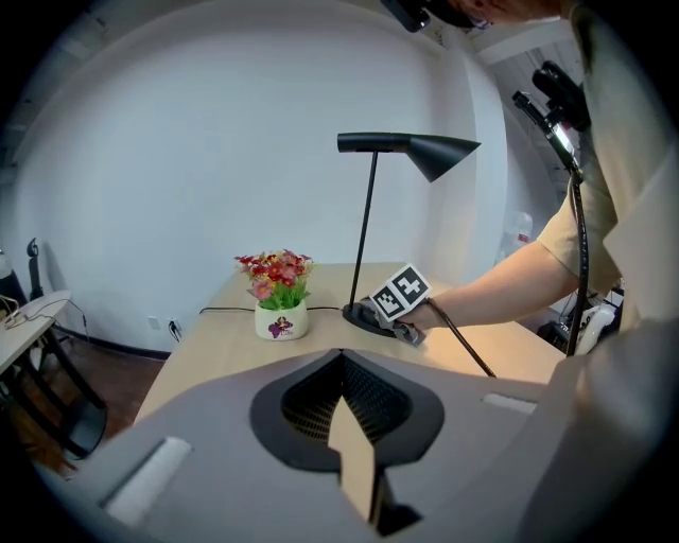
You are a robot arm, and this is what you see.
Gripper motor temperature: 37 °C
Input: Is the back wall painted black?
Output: No, it's white.
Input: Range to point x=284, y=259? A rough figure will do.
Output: 306 millimeters
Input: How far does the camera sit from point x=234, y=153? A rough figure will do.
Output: 579 millimeters
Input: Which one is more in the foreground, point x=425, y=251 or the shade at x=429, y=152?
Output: the shade at x=429, y=152
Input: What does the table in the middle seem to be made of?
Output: It seems to be made of light wood or a wood-look laminate.
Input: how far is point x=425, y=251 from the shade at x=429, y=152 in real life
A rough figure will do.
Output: 926 millimeters
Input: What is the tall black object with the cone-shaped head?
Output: It is a desk lamp.
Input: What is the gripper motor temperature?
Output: The gripper motor temperature is 37 °C.
